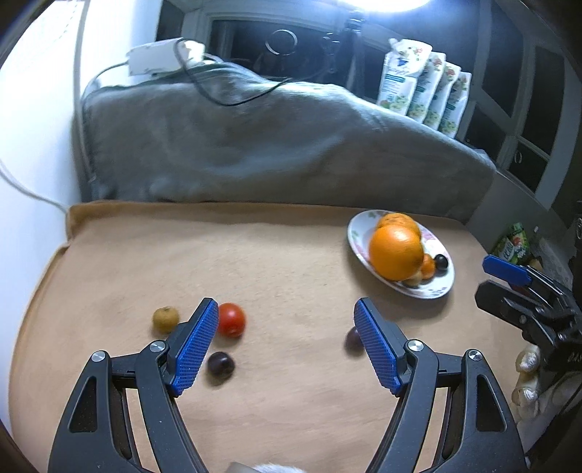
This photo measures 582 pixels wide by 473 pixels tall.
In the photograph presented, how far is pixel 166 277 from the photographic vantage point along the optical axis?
224mm

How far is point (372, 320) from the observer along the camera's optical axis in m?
0.093

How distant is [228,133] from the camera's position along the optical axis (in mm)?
250

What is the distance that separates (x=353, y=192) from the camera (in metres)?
0.335

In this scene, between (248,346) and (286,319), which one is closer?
(248,346)

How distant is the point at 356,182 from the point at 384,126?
0.322 feet

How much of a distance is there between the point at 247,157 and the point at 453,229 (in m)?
0.458

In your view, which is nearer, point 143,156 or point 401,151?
point 143,156

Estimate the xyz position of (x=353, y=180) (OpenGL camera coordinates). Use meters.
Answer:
(0.100, 0.092, -0.318)

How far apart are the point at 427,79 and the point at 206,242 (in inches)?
24.01

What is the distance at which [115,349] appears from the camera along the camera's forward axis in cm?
14.9

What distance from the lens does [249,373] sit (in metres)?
0.169

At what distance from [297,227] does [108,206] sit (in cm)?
29.2

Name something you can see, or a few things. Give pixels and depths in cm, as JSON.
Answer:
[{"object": "red tomato", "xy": [231, 319], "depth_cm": 18.4}, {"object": "flowered plate", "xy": [441, 289], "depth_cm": 24.0}, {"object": "brownish-yellow fruit", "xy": [166, 319], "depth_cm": 17.4}]

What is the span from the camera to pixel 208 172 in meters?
0.271

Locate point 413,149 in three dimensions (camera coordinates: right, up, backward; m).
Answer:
(0.207, 0.151, -0.302)

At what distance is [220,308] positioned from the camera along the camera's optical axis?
0.191 m

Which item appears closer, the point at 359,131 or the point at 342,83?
the point at 359,131
